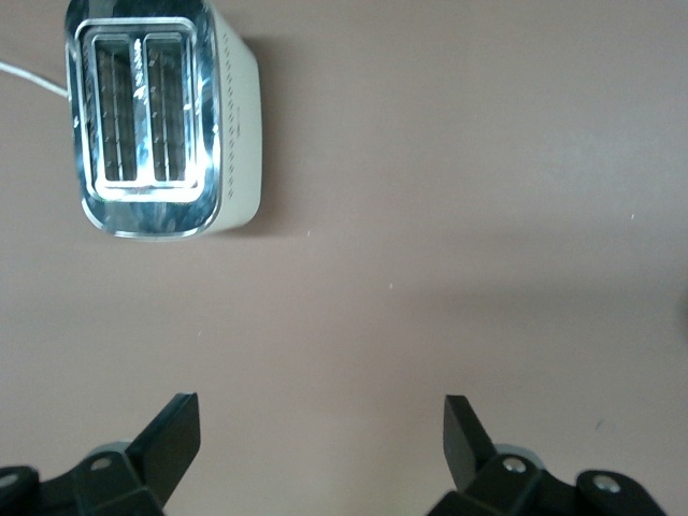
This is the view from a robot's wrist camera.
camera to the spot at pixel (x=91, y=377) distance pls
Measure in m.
0.64 metres.
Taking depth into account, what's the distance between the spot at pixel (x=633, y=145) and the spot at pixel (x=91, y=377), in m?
0.85 metres.
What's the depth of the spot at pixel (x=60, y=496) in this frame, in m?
0.10 metres.
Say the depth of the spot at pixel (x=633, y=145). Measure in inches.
22 inches.
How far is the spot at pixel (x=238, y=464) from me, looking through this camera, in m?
0.65 metres.
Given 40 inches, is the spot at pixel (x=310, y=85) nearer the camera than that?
Yes.
